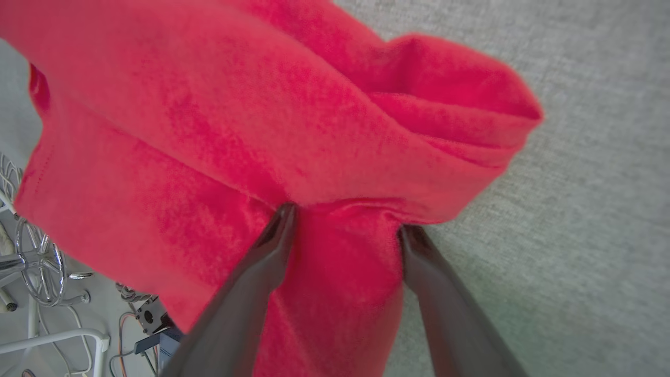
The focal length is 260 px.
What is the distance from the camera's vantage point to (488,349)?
0.056 m

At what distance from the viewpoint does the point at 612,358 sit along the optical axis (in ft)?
0.230

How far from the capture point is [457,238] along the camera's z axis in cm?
8.4

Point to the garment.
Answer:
[219, 130]
